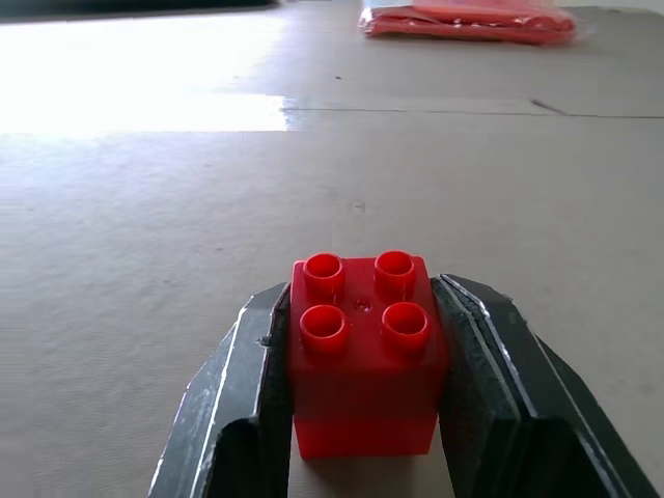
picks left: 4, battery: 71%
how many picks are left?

4 picks

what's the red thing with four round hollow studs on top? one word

brick

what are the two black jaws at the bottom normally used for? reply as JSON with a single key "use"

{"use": "gripping and holding objects"}

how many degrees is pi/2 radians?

Pi/2 radians is 90 degrees.

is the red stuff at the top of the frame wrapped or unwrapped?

wrapped in clear plastic

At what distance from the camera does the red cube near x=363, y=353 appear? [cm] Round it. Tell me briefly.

It's 7 cm away.

